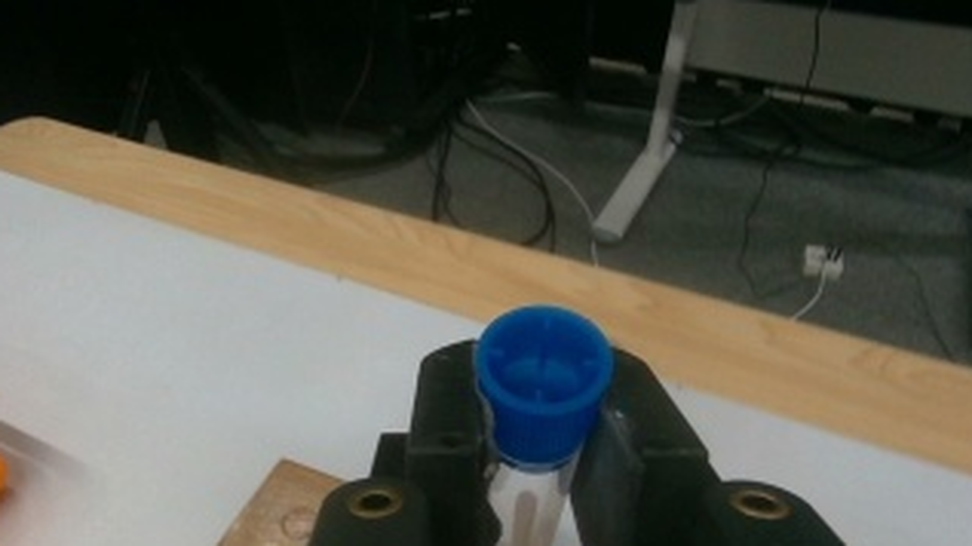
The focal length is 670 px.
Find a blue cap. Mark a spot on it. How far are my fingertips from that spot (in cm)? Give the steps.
Where the fingertips would meet: pixel (514, 403), depth ≈ 11.2 cm
Blue cap: pixel (541, 348), depth ≈ 9.0 cm
Ahead = object depth - fingertip depth = 9.0 - 11.2 = -2.2 cm
Right of the fingertips ≈ 0.2 cm
Down from the fingertips ≈ -0.9 cm
Total distance = sqrt(ahead^2 + right^2 + down^2) = sqrt((-2.2)^2 + 0.2^2 + (-0.9)^2) = 2.4 cm
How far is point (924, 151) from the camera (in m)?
1.665
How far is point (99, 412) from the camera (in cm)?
32.6
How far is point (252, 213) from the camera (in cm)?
47.7
